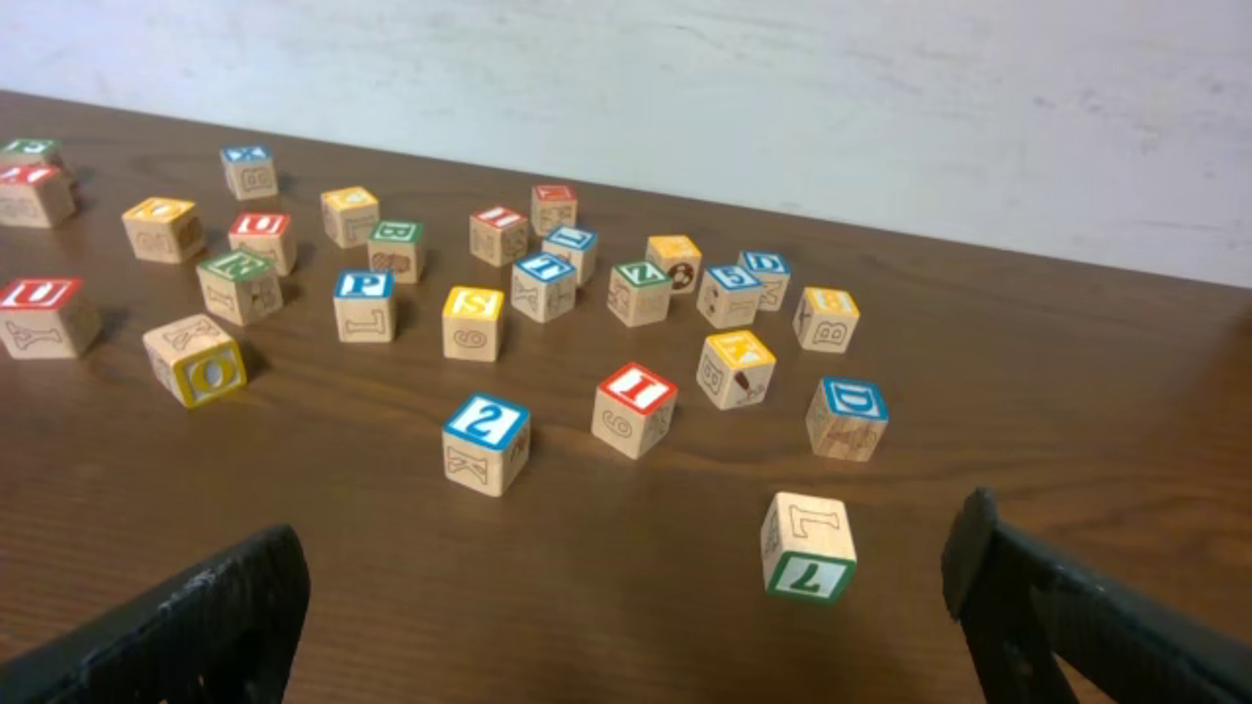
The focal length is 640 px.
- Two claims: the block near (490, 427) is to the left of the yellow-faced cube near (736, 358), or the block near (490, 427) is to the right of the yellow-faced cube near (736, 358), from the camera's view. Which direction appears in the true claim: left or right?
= left
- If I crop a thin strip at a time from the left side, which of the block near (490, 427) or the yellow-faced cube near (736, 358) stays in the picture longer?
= the yellow-faced cube
